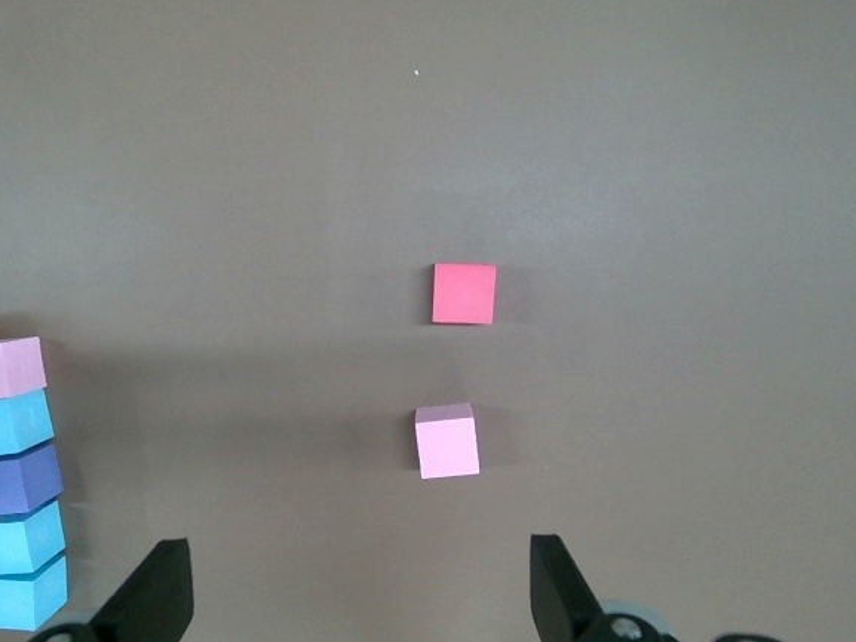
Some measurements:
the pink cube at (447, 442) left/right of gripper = right
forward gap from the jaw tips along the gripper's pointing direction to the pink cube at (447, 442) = 41.5 cm
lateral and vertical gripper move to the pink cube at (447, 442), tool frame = right: 6.3 cm; down: 9.7 cm
